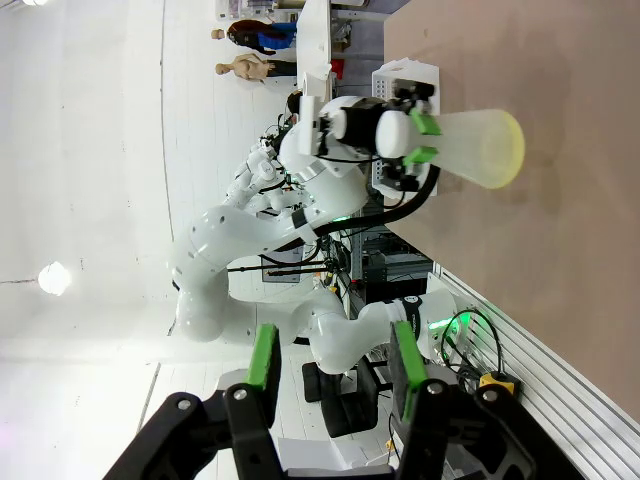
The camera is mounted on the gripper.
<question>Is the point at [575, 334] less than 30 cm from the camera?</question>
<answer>no</answer>
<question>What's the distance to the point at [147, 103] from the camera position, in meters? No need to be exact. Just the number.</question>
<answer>3.87</answer>
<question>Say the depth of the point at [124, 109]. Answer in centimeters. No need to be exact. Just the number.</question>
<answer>380</answer>
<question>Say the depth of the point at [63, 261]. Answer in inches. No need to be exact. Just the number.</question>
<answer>157</answer>
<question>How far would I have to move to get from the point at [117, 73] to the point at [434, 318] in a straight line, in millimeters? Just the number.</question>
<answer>4584</answer>
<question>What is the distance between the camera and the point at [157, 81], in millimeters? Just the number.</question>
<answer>3830</answer>
